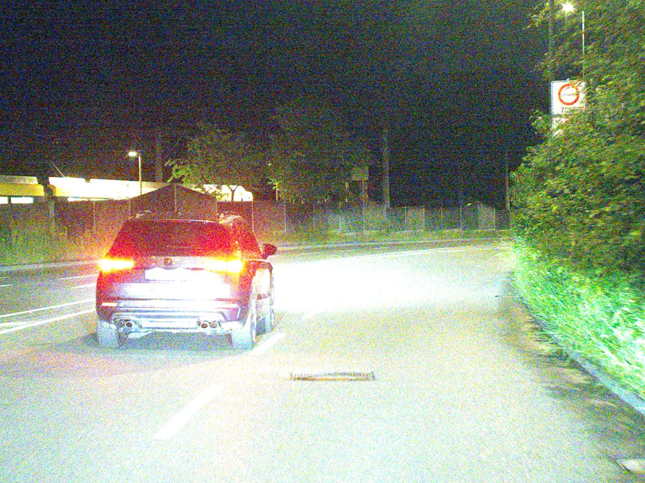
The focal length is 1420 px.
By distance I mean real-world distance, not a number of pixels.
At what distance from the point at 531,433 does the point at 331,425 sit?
58.6 inches

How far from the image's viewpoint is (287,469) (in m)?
8.89

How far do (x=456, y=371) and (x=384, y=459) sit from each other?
5525 millimetres

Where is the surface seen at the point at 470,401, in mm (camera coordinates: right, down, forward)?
(1245, 1342, 12021)

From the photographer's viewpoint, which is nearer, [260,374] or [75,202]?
[260,374]

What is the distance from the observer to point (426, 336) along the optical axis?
1889 cm

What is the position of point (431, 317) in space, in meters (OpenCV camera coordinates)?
(1.71, 1.19, 22.48)

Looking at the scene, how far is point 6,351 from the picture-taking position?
54.3ft

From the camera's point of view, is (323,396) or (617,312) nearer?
(323,396)

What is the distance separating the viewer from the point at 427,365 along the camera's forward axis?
1512cm

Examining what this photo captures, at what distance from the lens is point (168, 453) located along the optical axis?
9378 millimetres

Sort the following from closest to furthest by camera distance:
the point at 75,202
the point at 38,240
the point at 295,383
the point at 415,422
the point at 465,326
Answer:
the point at 415,422 → the point at 295,383 → the point at 465,326 → the point at 38,240 → the point at 75,202

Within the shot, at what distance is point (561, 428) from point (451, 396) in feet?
6.64

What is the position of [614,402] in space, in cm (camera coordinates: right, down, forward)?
(245, 135, 1202)

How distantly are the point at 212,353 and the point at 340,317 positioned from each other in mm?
5938

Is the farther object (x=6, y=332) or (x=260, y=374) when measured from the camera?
(x=6, y=332)

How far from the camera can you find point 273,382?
13541 mm

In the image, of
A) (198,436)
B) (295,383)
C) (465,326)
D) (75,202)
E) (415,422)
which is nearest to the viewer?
(198,436)

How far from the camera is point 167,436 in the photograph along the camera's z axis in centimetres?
1014

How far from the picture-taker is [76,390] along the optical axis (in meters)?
13.0

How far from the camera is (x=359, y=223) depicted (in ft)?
261

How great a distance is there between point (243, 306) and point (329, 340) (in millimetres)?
3153

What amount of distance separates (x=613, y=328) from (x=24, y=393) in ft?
18.1
